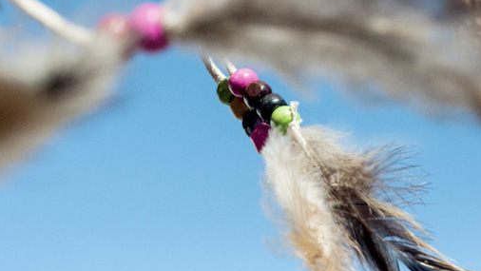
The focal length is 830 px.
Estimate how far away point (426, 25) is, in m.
0.172
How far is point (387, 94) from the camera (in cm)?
18.1
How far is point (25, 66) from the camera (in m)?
0.172
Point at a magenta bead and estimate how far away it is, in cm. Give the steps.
Location: (148, 27)
Edge pixels: (143, 4), (155, 50)
Apparent size = √((155 − 143)² + (50 − 4)²) = 48 px
True size ≈ 1.0 cm
Distance = focal length × true size / apparent size = 830 × 1.0 / 48 = 17.3 cm
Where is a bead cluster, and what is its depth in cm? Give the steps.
Location: (255, 106)
Edge pixels: (228, 77), (283, 134)
Apparent size = √((283 − 228)² + (134 − 77)²) = 79 px
True size ≈ 2.4 cm
Distance = focal length × true size / apparent size = 830 × 2.4 / 79 = 25.2 cm
